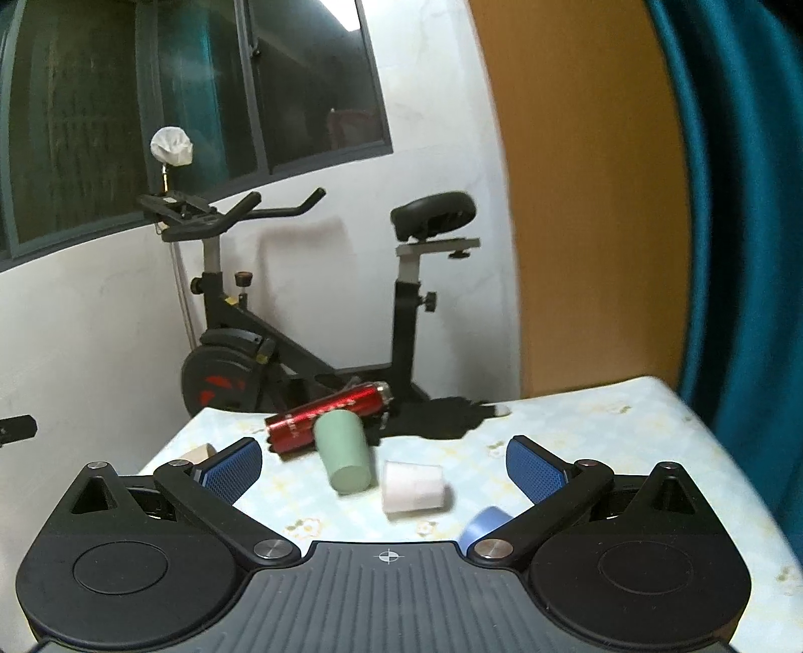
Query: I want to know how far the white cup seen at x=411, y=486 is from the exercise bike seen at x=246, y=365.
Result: The straight-line distance between the white cup seen at x=411, y=486 and the exercise bike seen at x=246, y=365 is 79.3 cm.
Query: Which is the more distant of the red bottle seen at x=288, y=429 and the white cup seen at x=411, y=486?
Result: Between the red bottle seen at x=288, y=429 and the white cup seen at x=411, y=486, the greater distance from the camera belongs to the red bottle.
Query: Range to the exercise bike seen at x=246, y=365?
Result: The z-distance from the camera to the exercise bike seen at x=246, y=365 is 103.0 cm.
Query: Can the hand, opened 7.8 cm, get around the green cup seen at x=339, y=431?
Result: yes
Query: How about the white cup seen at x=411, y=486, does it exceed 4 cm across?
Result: yes
